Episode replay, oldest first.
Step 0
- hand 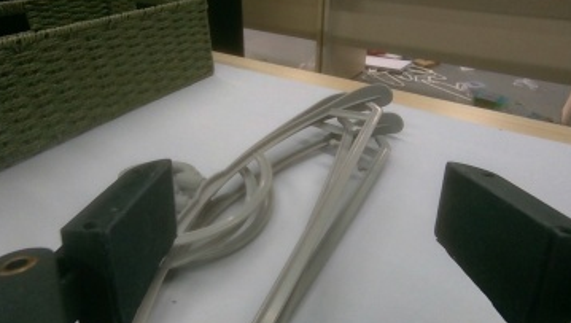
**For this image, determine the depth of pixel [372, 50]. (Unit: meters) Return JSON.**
{"value_m": 1.613}

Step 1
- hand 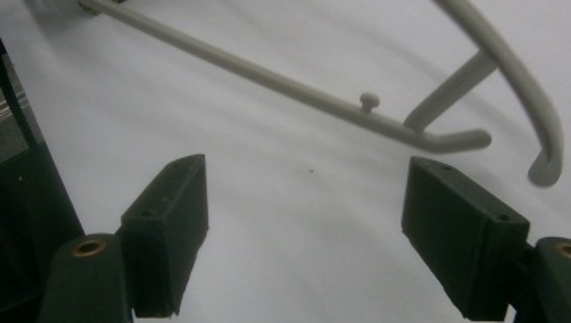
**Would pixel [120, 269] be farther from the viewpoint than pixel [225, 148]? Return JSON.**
{"value": false}

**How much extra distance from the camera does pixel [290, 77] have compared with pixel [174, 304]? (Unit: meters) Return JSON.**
{"value_m": 0.186}

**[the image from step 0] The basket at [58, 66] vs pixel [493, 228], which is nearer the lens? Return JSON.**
{"value": "pixel [493, 228]"}

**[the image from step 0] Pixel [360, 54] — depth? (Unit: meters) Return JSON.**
{"value_m": 2.213}

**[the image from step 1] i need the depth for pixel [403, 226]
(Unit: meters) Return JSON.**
{"value_m": 0.109}

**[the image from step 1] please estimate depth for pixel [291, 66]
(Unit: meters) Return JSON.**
{"value_m": 0.263}

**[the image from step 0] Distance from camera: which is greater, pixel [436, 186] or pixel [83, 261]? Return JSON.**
{"value": "pixel [436, 186]"}

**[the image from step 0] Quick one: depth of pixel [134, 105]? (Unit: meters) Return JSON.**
{"value_m": 0.453}

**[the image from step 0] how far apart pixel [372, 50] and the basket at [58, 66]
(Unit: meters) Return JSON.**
{"value_m": 1.474}

